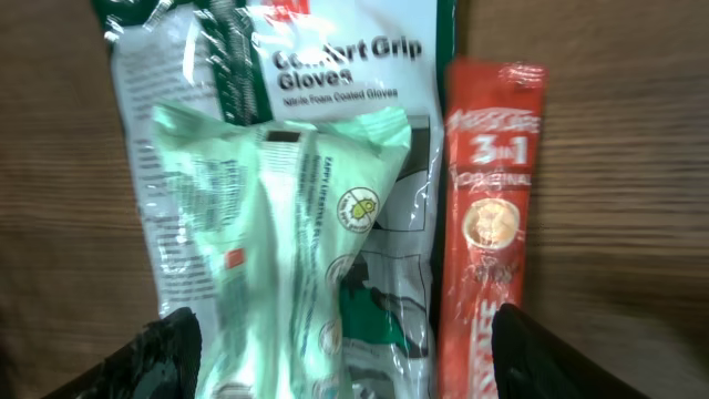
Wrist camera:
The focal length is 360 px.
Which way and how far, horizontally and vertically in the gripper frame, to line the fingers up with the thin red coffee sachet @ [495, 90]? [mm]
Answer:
45 to the right; 54 up
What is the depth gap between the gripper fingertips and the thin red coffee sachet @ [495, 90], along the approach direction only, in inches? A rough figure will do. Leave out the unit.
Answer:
2
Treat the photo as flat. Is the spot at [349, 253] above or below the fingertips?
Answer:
above
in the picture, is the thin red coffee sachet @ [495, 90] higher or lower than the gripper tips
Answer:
higher
